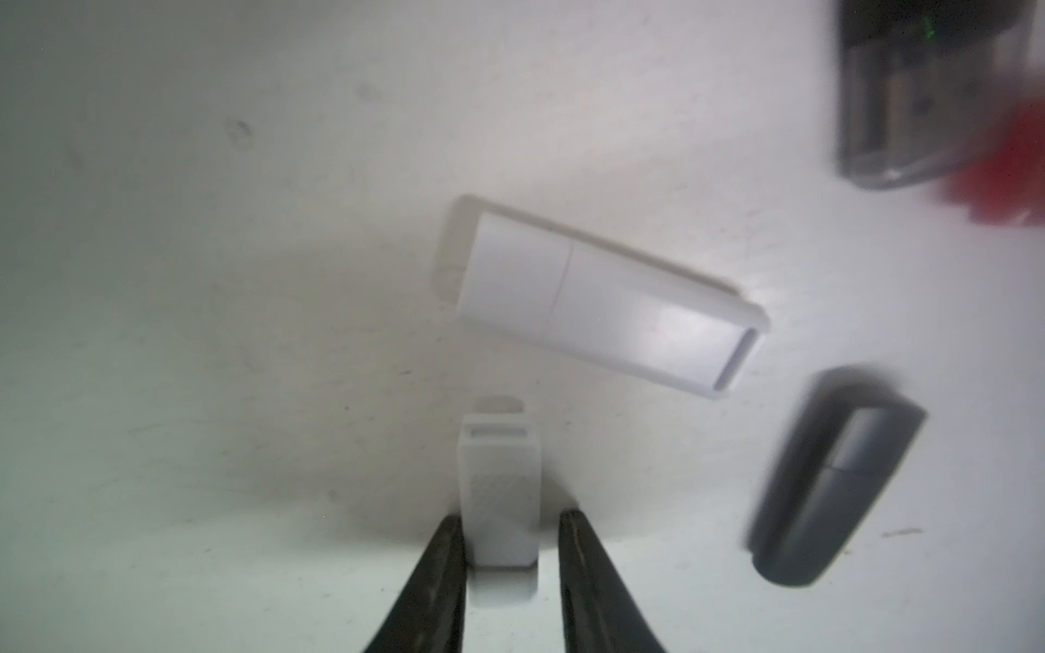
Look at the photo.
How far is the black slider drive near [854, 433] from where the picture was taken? 7 centimeters
